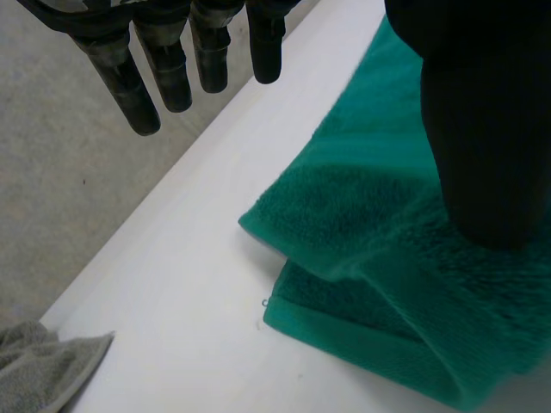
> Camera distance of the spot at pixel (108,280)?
474 millimeters.
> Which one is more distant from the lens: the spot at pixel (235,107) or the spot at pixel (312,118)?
The spot at pixel (235,107).
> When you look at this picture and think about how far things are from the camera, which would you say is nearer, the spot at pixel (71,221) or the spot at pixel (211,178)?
The spot at pixel (211,178).
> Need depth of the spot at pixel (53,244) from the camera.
607 millimeters.
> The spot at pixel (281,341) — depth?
189 millimeters.
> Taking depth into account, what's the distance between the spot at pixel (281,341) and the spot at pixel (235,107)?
512 millimeters.
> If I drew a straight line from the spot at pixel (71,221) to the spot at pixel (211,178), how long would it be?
337 millimeters.
